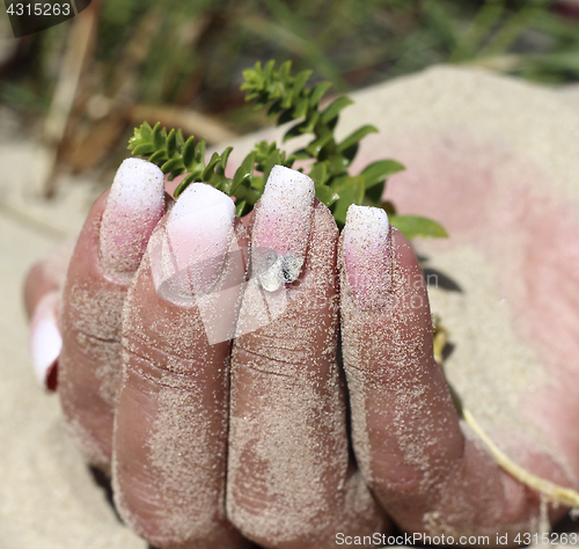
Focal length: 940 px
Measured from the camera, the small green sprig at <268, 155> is 12.9 centimeters away.
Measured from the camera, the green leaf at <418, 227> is 14.4 centimeters away.
